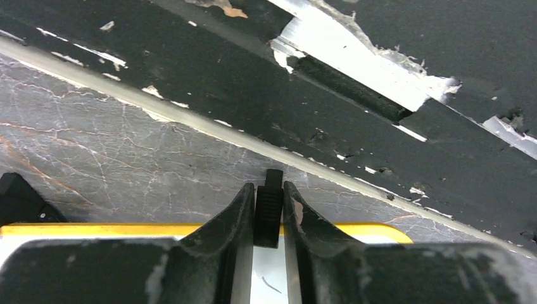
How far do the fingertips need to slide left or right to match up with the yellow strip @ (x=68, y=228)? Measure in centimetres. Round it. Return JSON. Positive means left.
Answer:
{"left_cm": 11}
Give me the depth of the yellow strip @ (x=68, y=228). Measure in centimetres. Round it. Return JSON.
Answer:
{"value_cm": 15}
